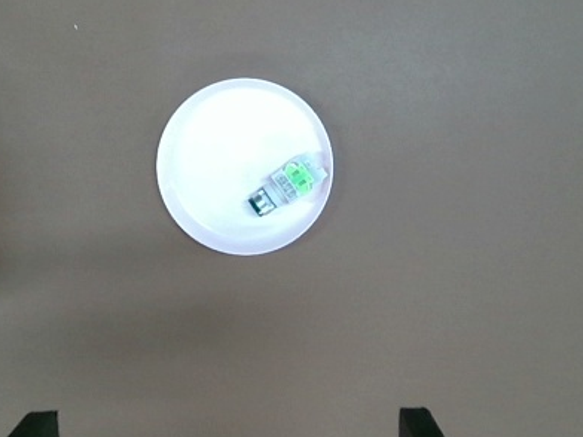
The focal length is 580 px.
What is the depth value of the spot at pixel 353,24 (cm)?
~60.0 centimetres
camera to the smooth pink round plate seen at 243,165 distance pls
Use cm.
~60.9 centimetres
Does the spot at pixel 6,234 fall at a range of less than 90 centimetres from the camera?
yes
If you stretched a string from the spot at pixel 522,192 straight to the smooth pink round plate seen at 243,165, how long would it be (cm)?
~30.2 centimetres
What's the camera's distance to the spot at pixel 504,364 (cm)?
~65.2 centimetres
Determine the distance from the spot at pixel 504,364 to the spot at pixel 6,234. Use cm.
~57.1 centimetres
The spot at pixel 85,342 is how far from the camera (cm)?
~63.7 centimetres
